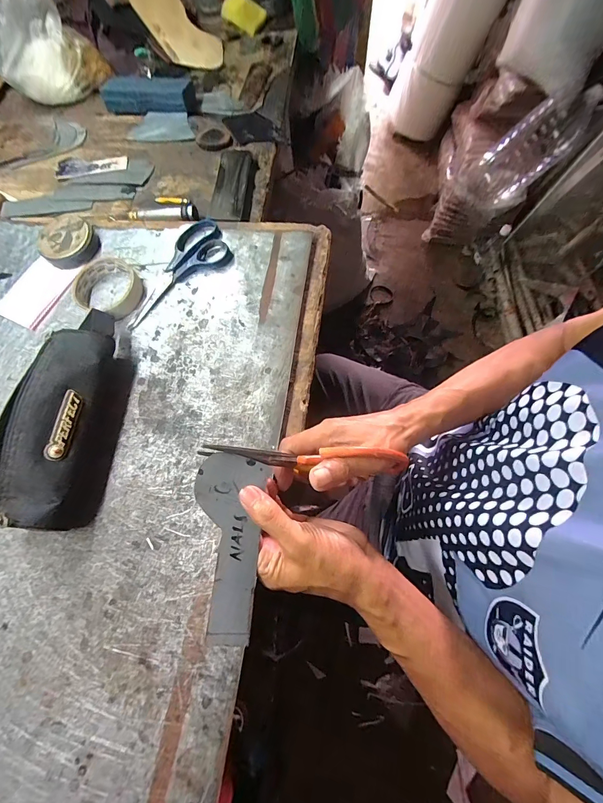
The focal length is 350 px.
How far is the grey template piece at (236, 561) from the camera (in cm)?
27.3
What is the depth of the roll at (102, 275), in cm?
46.6
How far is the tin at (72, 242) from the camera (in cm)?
49.9
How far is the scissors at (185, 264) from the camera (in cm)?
46.2
